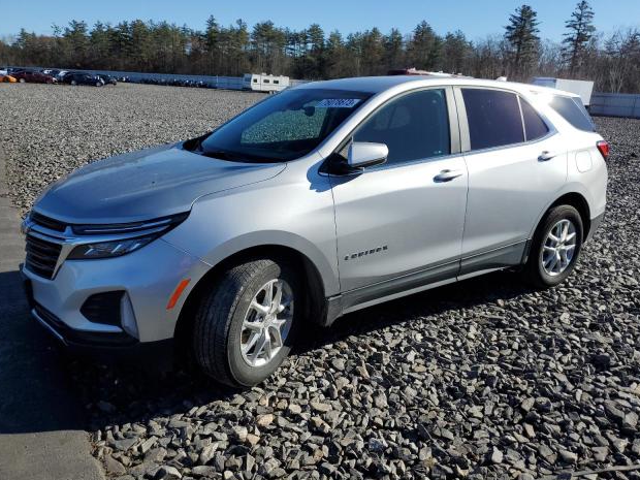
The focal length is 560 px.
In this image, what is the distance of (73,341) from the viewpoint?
2.96 m

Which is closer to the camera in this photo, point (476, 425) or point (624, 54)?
point (476, 425)

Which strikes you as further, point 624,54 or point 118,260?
point 624,54

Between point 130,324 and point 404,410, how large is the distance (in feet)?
5.18

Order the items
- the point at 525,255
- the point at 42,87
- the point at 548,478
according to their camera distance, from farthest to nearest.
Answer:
the point at 42,87 → the point at 525,255 → the point at 548,478

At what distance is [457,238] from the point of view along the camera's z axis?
13.5 feet

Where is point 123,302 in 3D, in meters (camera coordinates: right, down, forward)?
(-1.00, 0.32, 2.85)

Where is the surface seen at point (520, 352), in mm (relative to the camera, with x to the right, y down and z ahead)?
(1413, 792, 3927)

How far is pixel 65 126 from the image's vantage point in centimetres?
1677

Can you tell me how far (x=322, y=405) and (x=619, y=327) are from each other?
2.61 metres

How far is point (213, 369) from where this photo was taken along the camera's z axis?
10.2 feet

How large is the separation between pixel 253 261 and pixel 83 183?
3.98 ft

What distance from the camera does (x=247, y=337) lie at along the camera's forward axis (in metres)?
3.27

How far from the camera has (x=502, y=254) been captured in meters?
4.50

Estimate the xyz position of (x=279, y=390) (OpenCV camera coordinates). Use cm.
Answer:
(-25, 91, 336)

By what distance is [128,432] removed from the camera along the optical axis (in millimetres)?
2938

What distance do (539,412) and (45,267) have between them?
2.91m

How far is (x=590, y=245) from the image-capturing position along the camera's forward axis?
6.60m

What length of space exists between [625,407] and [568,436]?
531 millimetres

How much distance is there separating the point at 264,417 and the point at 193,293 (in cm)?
79

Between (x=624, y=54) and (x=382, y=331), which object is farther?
(x=624, y=54)

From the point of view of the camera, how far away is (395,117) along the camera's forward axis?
388cm

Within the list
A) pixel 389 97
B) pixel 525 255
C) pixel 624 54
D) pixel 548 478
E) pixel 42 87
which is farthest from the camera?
pixel 624 54
